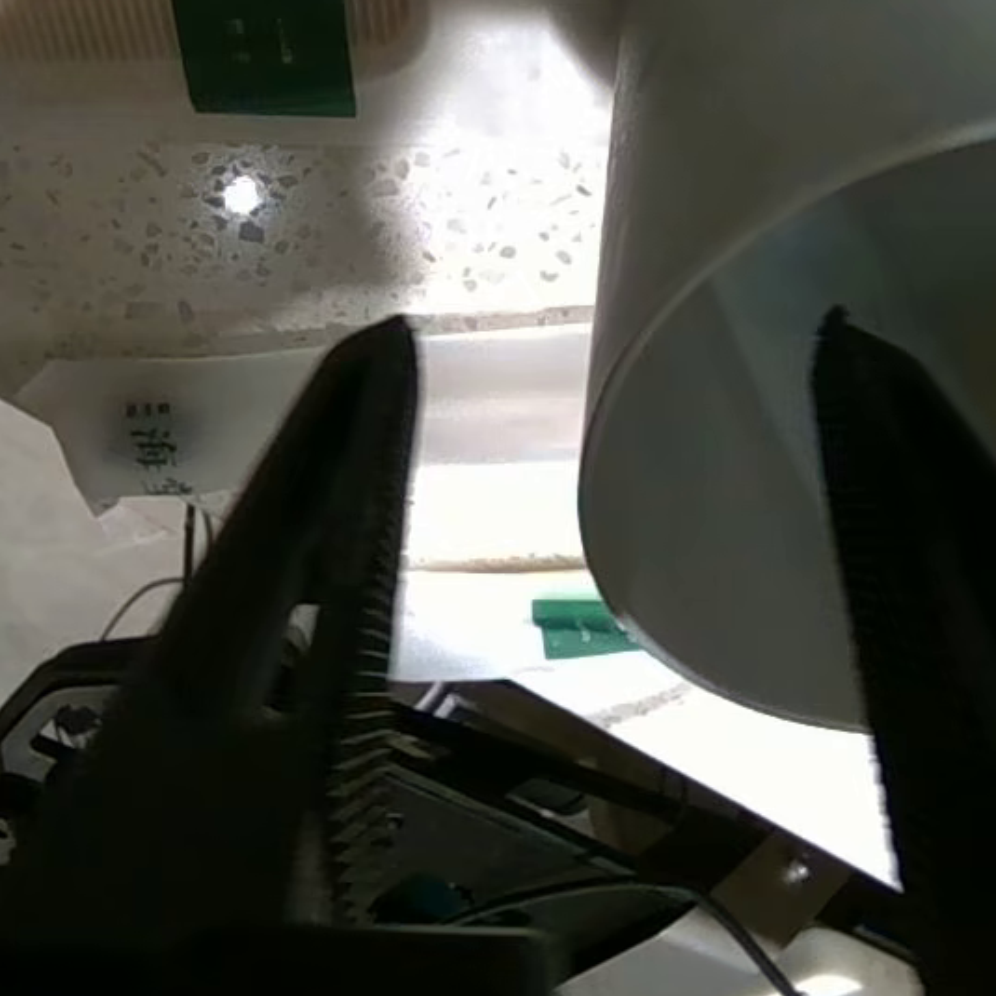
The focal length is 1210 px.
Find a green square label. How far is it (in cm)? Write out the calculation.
Position in the image: (259, 2)
Edge pixels: (179, 35), (347, 35)
Span in pixels = 347 - 179 = 168 px
True span ~ 2.8 cm
Depth = focal length * true span / span in pixels = 1210 * 2.8 / 168 = 20.2 cm
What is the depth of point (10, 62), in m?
0.208
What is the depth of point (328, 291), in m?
0.240
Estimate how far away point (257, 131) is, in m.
0.217
